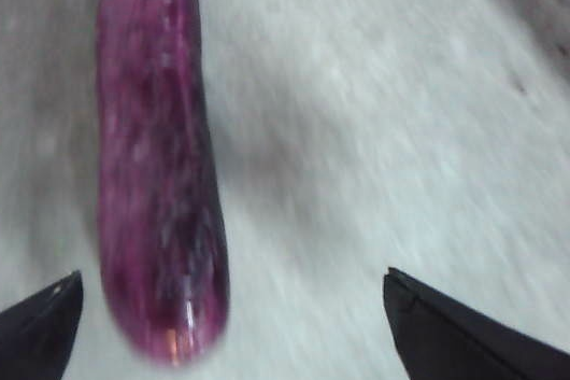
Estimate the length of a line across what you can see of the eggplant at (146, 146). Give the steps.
Actual size ≈ 3.5 cm
Edge pixels: (100, 150), (210, 142)
Size in the image = √((210 − 100)² + (150 − 142)²) = 110 px
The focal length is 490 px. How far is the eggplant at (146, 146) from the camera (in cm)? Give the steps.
Distance = focal length × actual size / size in the image = 490 × 3.5 / 110 = 15.6 cm
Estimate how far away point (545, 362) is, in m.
0.084
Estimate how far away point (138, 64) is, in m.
0.153
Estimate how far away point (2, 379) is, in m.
0.093
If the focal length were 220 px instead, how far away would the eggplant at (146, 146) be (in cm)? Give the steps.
Distance = focal length × actual size / size in the image = 220 × 3.5 / 110 = 7.0 cm
